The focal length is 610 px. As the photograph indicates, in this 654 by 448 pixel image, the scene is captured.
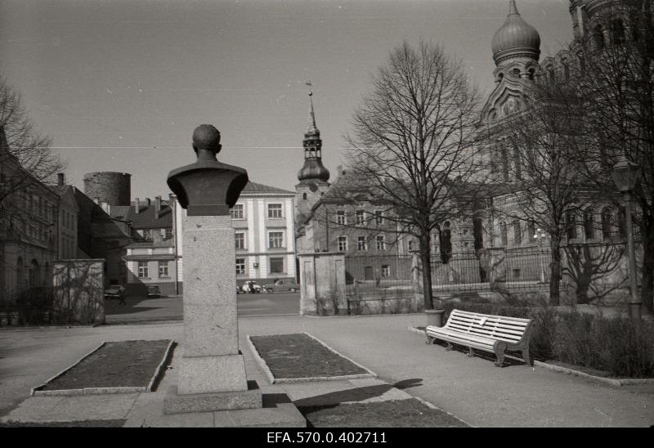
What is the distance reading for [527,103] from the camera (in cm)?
2600

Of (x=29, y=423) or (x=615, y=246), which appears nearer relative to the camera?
(x=29, y=423)

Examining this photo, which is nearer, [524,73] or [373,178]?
[373,178]

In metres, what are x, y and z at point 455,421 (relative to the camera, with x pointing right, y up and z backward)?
(1.41, -2.16, -6.64)

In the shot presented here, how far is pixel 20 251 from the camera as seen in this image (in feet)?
118

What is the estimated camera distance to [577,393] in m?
8.32

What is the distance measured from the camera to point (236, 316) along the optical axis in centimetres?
704

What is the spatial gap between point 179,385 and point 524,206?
2379 cm

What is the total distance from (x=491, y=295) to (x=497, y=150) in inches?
235

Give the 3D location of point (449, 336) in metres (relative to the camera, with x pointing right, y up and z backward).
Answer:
(2.59, -2.38, -12.88)

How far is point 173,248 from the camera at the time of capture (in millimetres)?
63875

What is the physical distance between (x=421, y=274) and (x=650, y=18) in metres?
12.3

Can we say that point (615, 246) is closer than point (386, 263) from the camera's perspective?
Yes

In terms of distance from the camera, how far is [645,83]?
15500 mm

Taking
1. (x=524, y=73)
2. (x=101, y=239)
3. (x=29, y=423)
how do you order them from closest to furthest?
(x=29, y=423)
(x=524, y=73)
(x=101, y=239)

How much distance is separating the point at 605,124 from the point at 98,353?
14.3 metres

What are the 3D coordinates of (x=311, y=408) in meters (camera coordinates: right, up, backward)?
(-0.20, -2.26, -7.46)

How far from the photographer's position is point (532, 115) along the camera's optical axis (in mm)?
24578

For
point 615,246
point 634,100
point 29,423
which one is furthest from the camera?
point 615,246

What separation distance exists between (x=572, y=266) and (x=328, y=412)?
68.4ft

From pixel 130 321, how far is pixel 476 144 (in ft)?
47.8

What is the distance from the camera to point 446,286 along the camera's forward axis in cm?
2912

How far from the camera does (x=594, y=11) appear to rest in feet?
77.7
